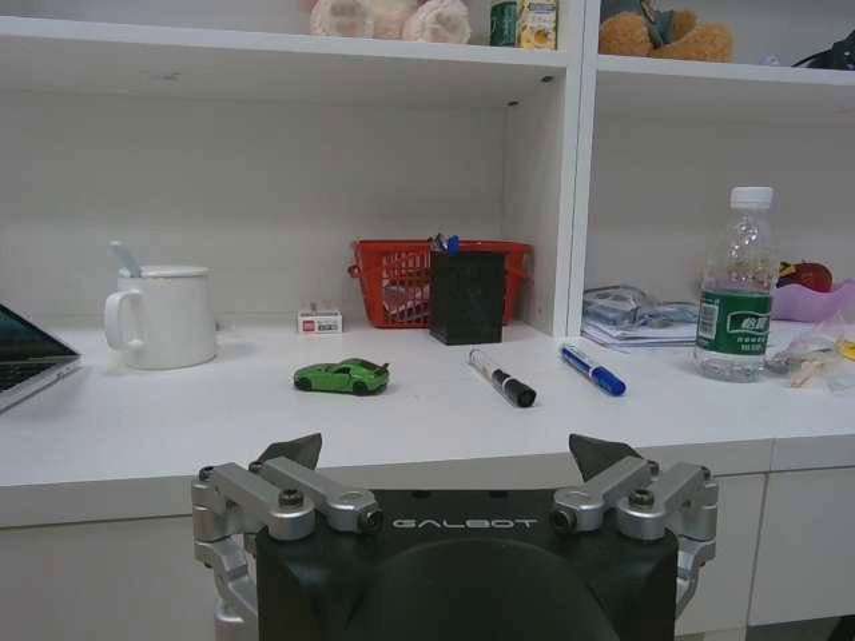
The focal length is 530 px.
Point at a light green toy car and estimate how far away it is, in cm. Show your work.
Pixel: (341, 379)
Opposite edges: (293, 377), (389, 377)
Size in the image = 389 − 293 = 96 px
True size ≈ 8.2 cm
Distance = focal length × true size ÷ size in the image = 530 × 8.2 ÷ 96 = 45.3 cm
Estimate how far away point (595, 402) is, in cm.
42.6
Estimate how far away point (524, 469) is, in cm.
32.9
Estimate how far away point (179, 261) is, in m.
0.82
